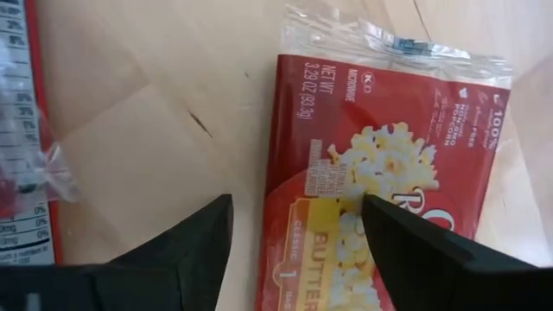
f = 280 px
- Depth reading at the bag located at (389, 164) (centimeters)? Return JSON.
- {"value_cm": 10.7}
- Depth to the surface at (137, 111), please. In centimeters, please. Return JSON.
- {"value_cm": 8.5}
- What's the camera's distance to the surface at (285, 97) (centimeters)? Return JSON.
- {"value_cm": 9.0}
- Could you estimate how far the surface at (348, 59) is from the camera (centimeters)? Return JSON.
- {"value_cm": 9.9}
- Let me know whether the surface at (505, 174) is farther from the camera than 20 cm. Return JSON.
- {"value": false}
